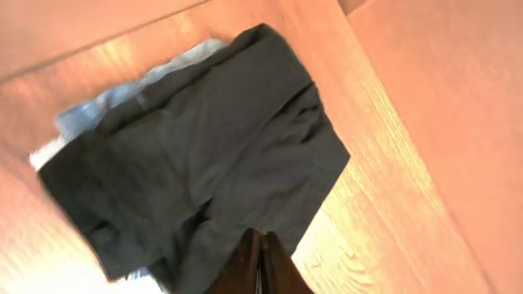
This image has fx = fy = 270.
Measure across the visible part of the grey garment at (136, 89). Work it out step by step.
Real size ~ 23.3 cm
Endpoints: (58, 130), (225, 43)
Size in the image = sqrt((225 - 58)**2 + (130 - 43)**2) = 188 px
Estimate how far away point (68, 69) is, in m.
0.309
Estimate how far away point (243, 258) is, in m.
0.069
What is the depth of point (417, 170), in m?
0.547
